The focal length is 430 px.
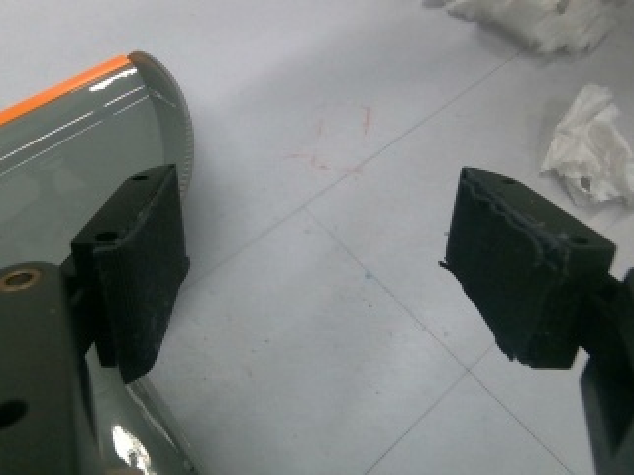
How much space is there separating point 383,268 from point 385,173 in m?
0.05

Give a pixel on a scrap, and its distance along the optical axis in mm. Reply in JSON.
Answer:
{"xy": [597, 149], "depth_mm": 192}

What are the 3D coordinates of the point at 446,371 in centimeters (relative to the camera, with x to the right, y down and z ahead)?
(4.6, 4.8, 15.7)

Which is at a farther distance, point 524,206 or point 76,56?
point 76,56

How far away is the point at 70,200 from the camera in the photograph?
0.610 ft

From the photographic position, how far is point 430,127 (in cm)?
21.5

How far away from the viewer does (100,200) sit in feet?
0.61

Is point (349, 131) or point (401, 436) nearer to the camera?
point (401, 436)

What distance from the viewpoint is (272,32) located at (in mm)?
248

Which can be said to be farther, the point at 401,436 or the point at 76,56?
the point at 76,56

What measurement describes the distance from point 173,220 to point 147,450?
0.273ft

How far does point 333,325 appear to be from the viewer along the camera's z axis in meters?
0.16

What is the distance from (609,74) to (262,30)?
190mm

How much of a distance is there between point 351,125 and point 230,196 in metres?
0.07

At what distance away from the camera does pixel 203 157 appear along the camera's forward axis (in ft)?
0.66

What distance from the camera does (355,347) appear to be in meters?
0.16

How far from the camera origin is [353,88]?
22.7 cm

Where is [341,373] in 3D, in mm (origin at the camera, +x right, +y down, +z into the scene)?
(9, 49, 155)
